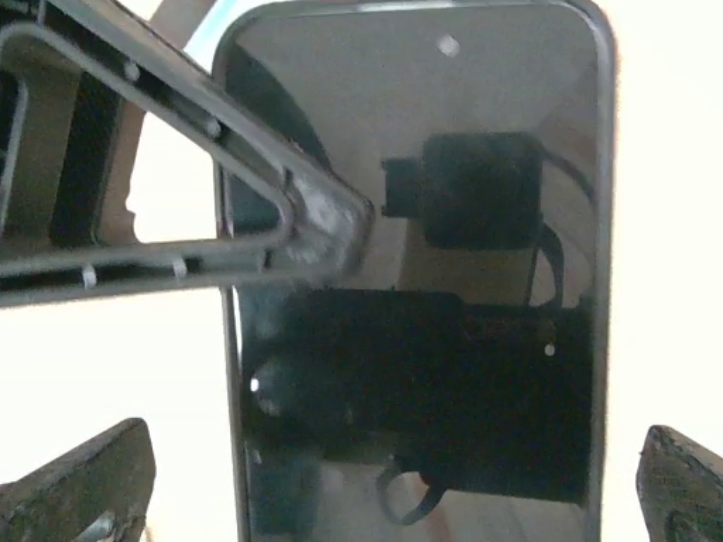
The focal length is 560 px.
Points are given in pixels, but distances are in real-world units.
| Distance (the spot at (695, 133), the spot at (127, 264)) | 8.5 inches |
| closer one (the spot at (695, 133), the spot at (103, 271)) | the spot at (103, 271) |
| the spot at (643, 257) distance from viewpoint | 8.3 inches |
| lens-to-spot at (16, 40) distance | 3.6 inches |
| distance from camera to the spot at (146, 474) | 3.7 inches |
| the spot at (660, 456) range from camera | 3.3 inches |
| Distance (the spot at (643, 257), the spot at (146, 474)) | 7.5 inches |
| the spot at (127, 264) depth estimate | 4.1 inches |
